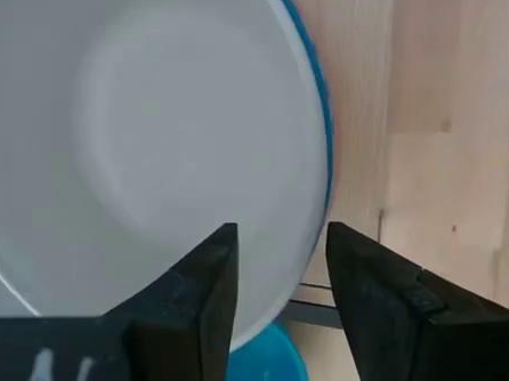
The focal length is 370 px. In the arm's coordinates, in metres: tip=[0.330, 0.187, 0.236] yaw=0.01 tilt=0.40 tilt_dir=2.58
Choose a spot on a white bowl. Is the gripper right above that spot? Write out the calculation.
White bowl: at (131, 142)
Going straight down, the gripper lands at: (298, 232)
Error right in the image ≈ -0.113 m
Error up in the image ≈ 0.027 m
Image right, in the arm's axes = (cos(yaw), sin(yaw)) = (cos(0.01), sin(0.01)) = (1.000, 0.010)
Image up, in the arm's axes = (-sin(yaw), cos(yaw)) = (-0.010, 1.000)
Move = error right · image right + error up · image up = -0.113 · (1.000, 0.010) + 0.027 · (-0.010, 1.000) = (-0.113, 0.026) m
New position = tip + move = (0.330, 0.187) + (-0.113, 0.026) = (0.217, 0.213) m
Distance to move = √((-0.113)² + 0.026²) = 0.116 m
Lined up (within 0.02 m)? 0.116 ≥ 0.02, so no
